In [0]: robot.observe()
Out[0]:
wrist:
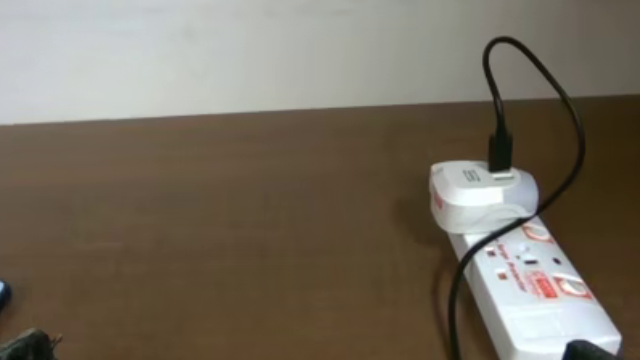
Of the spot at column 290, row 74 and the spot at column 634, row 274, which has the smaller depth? The spot at column 634, row 274
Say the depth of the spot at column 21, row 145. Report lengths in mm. About 561 millimeters
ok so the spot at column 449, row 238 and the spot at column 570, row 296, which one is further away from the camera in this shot The spot at column 449, row 238
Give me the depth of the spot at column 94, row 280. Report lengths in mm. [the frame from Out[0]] About 371 millimeters
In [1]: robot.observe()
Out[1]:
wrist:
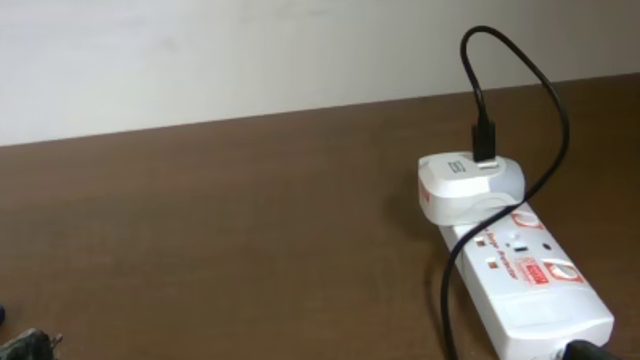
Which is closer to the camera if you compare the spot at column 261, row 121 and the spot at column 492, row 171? The spot at column 492, row 171
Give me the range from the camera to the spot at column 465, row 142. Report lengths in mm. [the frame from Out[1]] About 525 millimeters
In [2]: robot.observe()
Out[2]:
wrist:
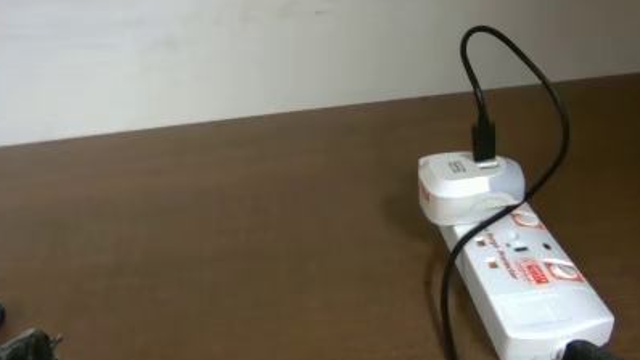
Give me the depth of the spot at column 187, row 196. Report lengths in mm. About 479 millimeters
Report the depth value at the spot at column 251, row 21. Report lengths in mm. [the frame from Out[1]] About 568 millimeters
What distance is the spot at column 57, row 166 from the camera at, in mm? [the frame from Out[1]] About 554 millimeters
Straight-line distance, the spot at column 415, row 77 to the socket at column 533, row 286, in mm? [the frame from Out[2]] About 361 millimeters
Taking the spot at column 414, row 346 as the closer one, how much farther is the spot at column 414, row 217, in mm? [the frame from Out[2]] About 110 millimeters
